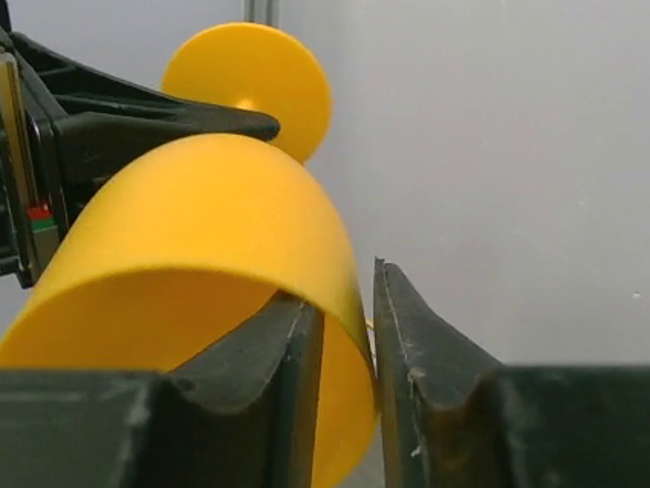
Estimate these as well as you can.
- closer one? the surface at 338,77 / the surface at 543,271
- The surface at 543,271.
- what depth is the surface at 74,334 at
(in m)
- Roughly 0.132 metres.
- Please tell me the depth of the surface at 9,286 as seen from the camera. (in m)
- Roughly 0.668 metres.
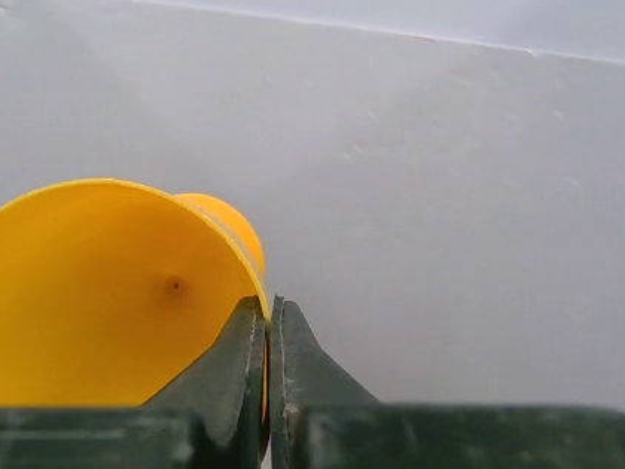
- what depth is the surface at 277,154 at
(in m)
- Roughly 0.603 metres.
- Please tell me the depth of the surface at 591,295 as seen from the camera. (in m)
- Roughly 0.592 metres.
